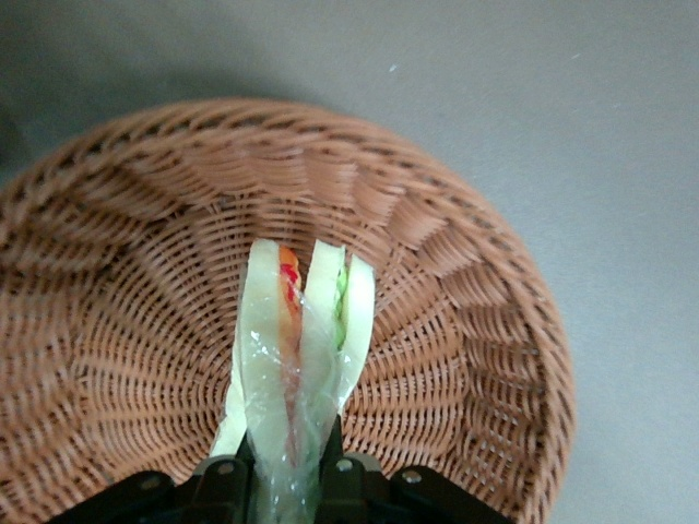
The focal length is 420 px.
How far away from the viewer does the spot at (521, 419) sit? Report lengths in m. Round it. 0.20
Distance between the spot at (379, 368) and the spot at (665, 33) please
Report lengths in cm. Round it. 22
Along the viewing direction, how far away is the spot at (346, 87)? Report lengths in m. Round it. 0.21
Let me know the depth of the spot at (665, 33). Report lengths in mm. 207
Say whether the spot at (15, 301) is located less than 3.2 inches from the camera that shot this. nope
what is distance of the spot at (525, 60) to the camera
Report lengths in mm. 208
